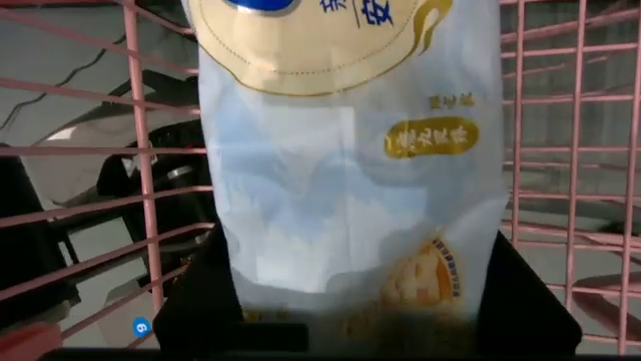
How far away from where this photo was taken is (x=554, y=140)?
2.052ft

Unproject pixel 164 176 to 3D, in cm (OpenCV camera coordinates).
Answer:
(-32.0, -0.4, 66.9)

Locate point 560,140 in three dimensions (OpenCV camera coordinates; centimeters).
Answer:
(45.7, -7.3, 62.2)

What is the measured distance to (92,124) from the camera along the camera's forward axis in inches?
27.31

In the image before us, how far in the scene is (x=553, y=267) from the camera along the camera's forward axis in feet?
2.27

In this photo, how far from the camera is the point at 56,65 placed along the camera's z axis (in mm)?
1090

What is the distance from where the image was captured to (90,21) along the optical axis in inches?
38.67

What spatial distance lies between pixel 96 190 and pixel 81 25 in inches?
24.20

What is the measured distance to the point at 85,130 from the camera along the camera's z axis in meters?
0.70

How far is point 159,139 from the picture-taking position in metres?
0.68

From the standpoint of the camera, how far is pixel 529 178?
648 mm

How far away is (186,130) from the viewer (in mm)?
663

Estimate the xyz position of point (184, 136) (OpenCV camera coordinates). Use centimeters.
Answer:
(-27.8, -8.6, 66.5)
